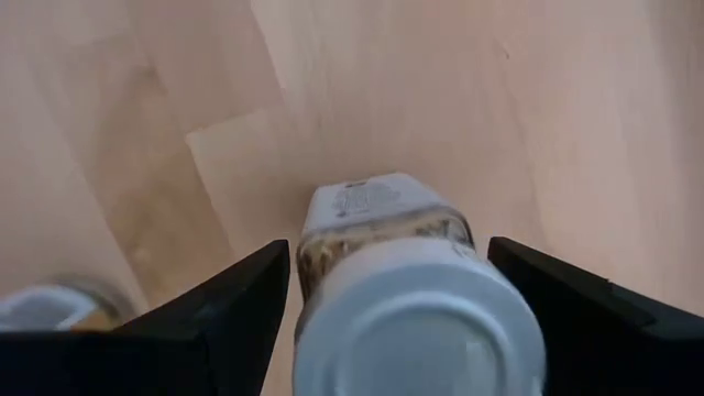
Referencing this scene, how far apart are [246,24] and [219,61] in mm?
19

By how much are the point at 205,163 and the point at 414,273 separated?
126 millimetres

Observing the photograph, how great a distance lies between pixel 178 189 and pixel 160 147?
0.020m

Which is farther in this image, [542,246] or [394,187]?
[542,246]

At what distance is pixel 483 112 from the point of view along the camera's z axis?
0.161 metres

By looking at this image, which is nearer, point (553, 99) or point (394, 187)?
point (394, 187)

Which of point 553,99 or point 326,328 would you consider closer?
point 326,328

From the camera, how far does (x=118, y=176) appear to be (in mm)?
158

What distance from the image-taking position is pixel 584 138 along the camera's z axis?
6.50 inches

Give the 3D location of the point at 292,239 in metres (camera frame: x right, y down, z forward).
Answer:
(-0.027, 0.019, 0.167)

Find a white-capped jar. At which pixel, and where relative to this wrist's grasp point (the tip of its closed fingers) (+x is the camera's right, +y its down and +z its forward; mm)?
[409, 308], offset (0, 0, -48)

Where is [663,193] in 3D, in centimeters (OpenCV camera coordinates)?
(15.2, -0.3, 17.2)

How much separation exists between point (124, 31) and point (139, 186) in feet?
0.214

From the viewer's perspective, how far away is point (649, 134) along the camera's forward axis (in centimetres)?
16.6

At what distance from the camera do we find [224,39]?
150 mm

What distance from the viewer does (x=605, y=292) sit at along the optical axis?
7.3cm

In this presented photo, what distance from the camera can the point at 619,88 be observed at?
0.162 metres

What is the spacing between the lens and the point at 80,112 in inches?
6.00
